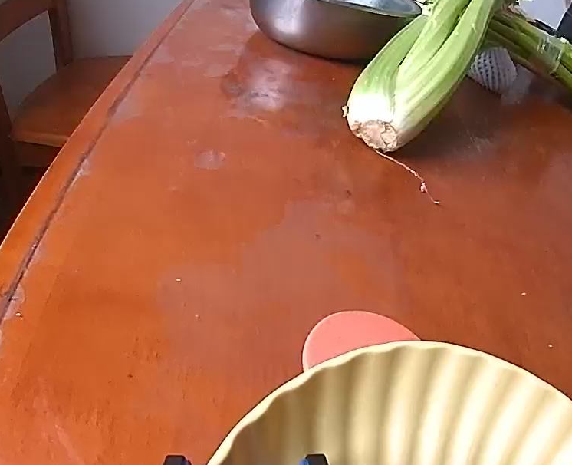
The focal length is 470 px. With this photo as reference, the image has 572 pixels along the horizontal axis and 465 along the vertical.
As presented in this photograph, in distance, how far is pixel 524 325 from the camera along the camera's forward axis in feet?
0.726

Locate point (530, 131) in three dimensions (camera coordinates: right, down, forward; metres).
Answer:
(0.242, -0.114, 0.424)

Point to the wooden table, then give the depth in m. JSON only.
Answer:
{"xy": [179, 242], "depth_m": 0.210}

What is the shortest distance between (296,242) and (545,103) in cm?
47.4

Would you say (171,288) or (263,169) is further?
(263,169)

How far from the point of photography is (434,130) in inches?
13.91

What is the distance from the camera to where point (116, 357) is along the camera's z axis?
0.526 ft

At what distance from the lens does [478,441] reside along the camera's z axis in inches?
5.25

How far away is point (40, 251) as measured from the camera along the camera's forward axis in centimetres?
19.0

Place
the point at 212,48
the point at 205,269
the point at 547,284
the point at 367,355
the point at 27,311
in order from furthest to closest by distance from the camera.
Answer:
the point at 212,48
the point at 547,284
the point at 205,269
the point at 27,311
the point at 367,355

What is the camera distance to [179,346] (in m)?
0.170

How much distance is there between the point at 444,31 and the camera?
32.1cm

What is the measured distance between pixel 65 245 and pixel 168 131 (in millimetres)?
106

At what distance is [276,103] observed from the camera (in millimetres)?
325

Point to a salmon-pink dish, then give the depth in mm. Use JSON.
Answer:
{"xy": [356, 330], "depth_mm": 159}

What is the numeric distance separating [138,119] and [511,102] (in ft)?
1.298

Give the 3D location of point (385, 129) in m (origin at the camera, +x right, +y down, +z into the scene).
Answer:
(0.061, -0.066, 0.285)

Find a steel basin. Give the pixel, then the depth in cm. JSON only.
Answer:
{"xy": [325, 8], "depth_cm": 35.4}

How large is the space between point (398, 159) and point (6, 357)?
0.252m

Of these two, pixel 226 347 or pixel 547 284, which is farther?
pixel 547 284
